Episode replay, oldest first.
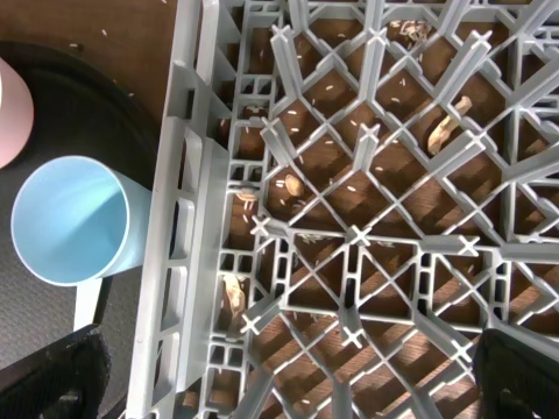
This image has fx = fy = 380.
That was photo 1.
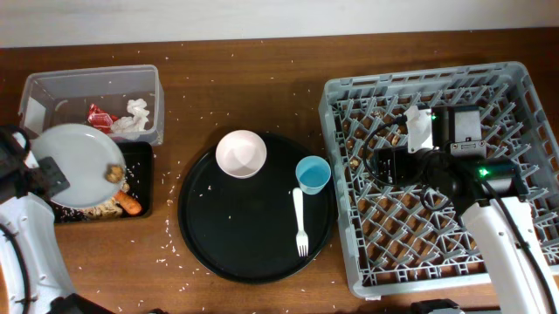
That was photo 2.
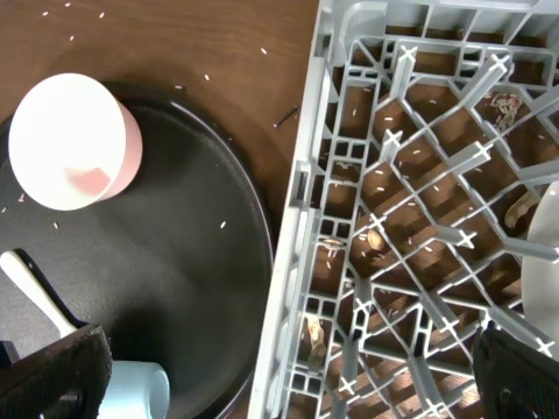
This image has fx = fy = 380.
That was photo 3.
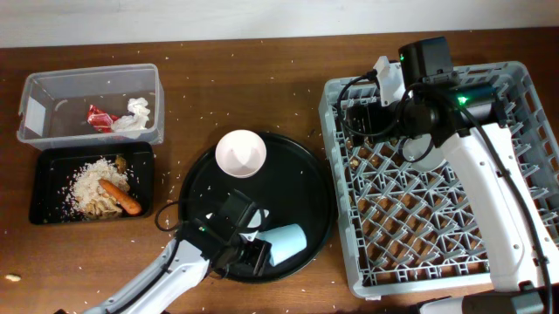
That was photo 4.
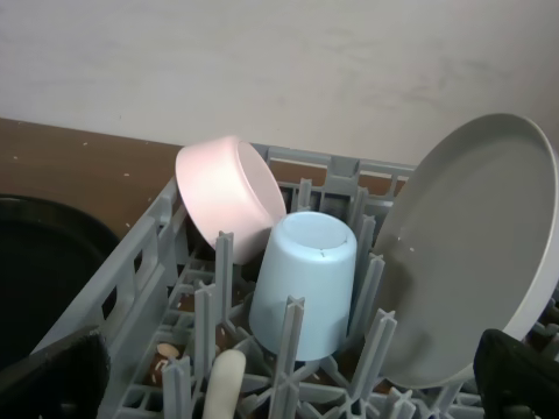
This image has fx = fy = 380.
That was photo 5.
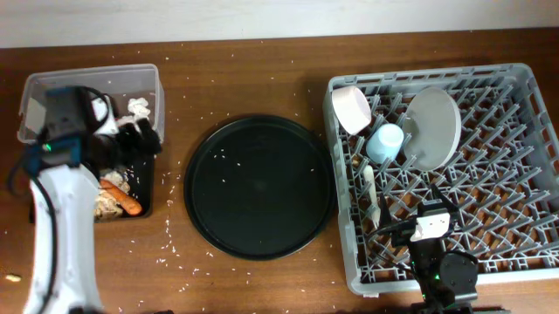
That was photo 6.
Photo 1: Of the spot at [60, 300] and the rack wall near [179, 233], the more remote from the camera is the spot at [60, 300].
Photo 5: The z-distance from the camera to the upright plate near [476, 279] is 0.219 meters.
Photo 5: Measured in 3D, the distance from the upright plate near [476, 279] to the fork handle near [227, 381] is 0.162 meters.
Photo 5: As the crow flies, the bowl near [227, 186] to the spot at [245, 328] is 0.113 meters.
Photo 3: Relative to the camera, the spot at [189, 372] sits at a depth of 0.357 meters.
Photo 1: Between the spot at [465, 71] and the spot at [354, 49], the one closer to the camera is the spot at [465, 71].
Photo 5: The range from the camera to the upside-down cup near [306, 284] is 0.233 meters.
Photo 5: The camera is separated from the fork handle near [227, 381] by 0.233 meters.
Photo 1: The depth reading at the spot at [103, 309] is 0.303 meters.
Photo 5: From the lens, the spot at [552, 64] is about 0.506 meters away.
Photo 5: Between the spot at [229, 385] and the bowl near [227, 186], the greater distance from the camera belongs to the bowl near [227, 186].
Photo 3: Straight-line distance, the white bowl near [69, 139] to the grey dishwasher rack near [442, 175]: 0.345 meters.
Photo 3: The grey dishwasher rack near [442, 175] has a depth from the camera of 0.289 meters.
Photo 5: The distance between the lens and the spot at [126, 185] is 0.497 meters.
